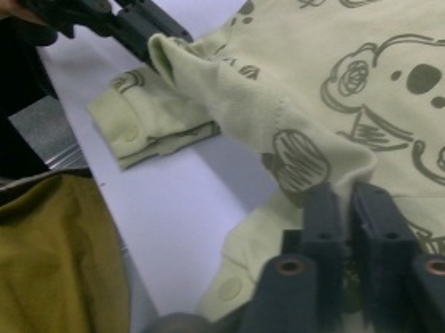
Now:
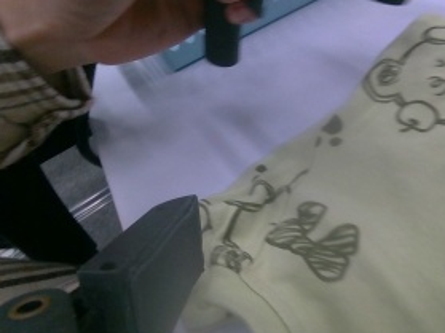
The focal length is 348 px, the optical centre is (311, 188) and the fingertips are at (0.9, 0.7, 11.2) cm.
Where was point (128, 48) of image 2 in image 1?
out of view
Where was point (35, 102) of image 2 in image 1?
out of view
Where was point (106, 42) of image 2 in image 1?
out of view
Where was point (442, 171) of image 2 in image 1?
[325, 27]
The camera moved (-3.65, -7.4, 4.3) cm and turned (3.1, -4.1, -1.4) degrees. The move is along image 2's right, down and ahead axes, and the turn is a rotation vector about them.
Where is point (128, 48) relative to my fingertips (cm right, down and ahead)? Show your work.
In image 1: out of view, so can't triangulate
Estimated depth: about 22.0 cm
Right of the camera: about -11.7 cm
Down from the camera: about -9.0 cm
From the fingertips = (right, down, depth) - fingertips = (-11.7, -9.0, 22.0) - (0.9, 0.7, 11.2) = (-12.6, -9.7, 10.8) cm
Would the fingertips close on that exact spot? no
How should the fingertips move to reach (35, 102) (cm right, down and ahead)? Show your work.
In image 1: out of view, so can't triangulate
Estimated depth: about 22.0 cm
Right of the camera: about -17.7 cm
Down from the camera: about -5.5 cm
From the fingertips = (right, down, depth) - fingertips = (-17.7, -5.5, 22.0) - (0.9, 0.7, 11.2) = (-18.6, -6.2, 10.8) cm
Would the fingertips close on that exact spot? no
